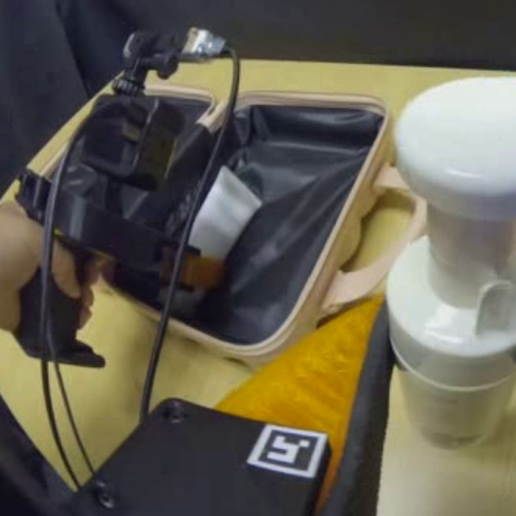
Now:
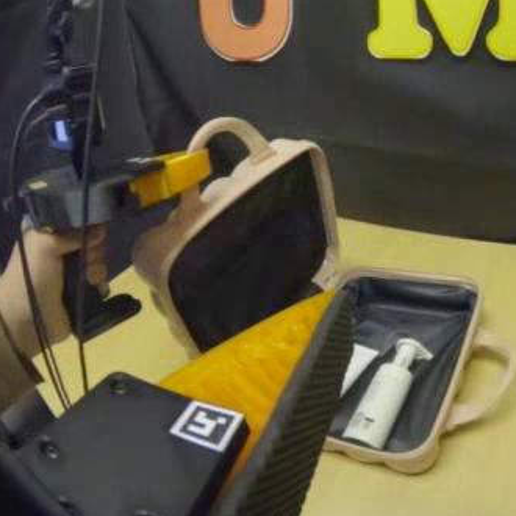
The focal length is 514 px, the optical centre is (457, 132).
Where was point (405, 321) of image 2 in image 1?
[300, 161]
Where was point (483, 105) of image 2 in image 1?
out of view
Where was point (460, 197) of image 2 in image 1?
[375, 9]
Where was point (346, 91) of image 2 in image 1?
out of view
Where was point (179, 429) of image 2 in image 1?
on the gripper
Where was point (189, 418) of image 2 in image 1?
on the gripper
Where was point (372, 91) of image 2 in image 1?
out of view
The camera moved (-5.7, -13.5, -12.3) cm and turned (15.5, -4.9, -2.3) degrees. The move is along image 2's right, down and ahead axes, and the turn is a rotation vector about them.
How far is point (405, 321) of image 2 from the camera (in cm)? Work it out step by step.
Same point in image 1: (300, 161)
Lens distortion: too large to triangulate
Depth ≈ 69.8 cm
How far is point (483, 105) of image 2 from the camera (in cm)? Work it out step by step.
Same point in image 1: out of view, so can't triangulate
Depth ≈ 81.4 cm
